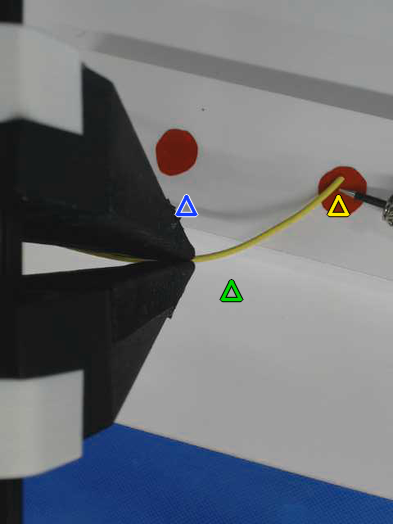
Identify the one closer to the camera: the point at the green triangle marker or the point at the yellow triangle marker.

The point at the yellow triangle marker.

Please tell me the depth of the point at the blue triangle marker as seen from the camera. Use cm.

19.4 cm.

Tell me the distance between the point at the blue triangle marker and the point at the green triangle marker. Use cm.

4.3 cm.

